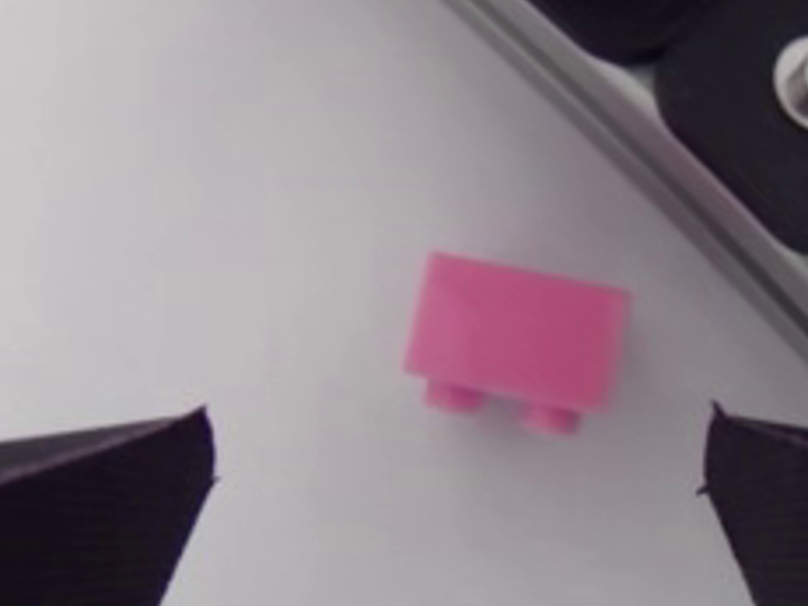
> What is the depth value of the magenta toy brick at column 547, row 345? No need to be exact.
118 millimeters
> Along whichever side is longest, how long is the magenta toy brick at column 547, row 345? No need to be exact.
32 millimeters
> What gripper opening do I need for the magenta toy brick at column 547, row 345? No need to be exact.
19 millimeters
